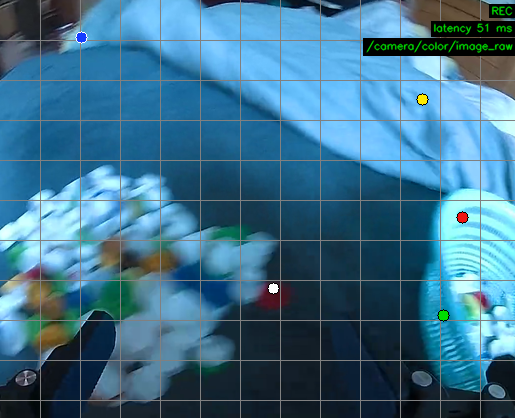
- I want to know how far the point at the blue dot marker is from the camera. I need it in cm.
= 90.2
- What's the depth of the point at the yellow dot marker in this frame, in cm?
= 60.2
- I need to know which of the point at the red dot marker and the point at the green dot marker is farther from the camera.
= point at the red dot marker
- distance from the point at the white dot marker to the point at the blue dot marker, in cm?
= 118.7
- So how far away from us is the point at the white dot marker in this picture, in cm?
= 32.3
